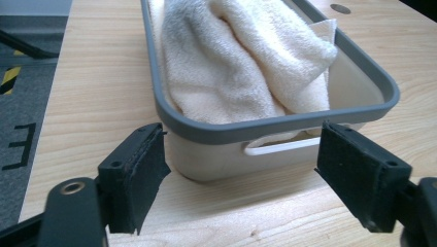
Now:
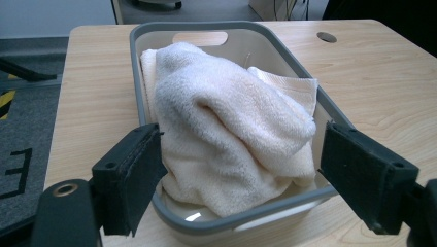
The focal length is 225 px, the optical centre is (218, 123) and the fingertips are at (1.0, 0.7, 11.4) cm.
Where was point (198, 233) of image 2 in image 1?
[208, 140]
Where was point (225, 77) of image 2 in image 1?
out of view
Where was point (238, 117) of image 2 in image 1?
[254, 27]
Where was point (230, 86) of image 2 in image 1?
out of view
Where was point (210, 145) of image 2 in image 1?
[222, 63]
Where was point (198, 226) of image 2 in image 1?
[208, 128]
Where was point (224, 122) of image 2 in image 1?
[238, 33]
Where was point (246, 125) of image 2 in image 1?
[263, 37]
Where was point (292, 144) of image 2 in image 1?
[310, 66]
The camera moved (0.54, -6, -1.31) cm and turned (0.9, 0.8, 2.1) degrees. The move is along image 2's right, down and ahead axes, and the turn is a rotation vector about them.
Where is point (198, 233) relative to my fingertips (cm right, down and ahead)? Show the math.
In image 1: (208, 140)
Lens distortion: small
Without the rotation = (208, 140) rotated by (-0.9, -0.8, -2.1) degrees = (206, 144)
Disparity in y = 144 - 233 = -89 px
Pixels from centre = 144 - 123 = 21 px
Depth = (focal length * move down - pixels from centre * move ahead) / disparity = (225 * (-6) - 21 * (-1.31)) / (-89) = (-1350 - (-27.51)) / (-89) = -1322.49 / (-89) = 14.9 cm
Right of the camera = (x - centre x) * depth / focal length = (198 - 218) * 14.9 / 225 = -1.3 cm
Down from the camera = (y - centre y) * depth / focal length = (233 - 123) * 14.9 / 225 = 7.3 cm
Offset = (right, down, depth) - fingertips = (-1.3, 7.3, 14.9) - (1.0, 0.7, 11.4) = (-2.3, 6.6, 3.5) cm
Between the fingers? no
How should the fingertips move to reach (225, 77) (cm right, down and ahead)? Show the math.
In image 1: out of view, so can't triangulate
Depth ≈ 17.3 cm
Right of the camera = (x - centre x) * depth / focal length = (225 - 218) * 17.3 / 225 = 0.5 cm
Down from the camera = (y - centre y) * depth / focal length = (77 - 123) * 17.3 / 225 = -3.5 cm
Offset = (right, down, depth) - fingertips = (0.5, -3.5, 17.3) - (1.0, 0.7, 11.4) = (-0.5, -4.2, 5.9) cm
Between the fingers? no
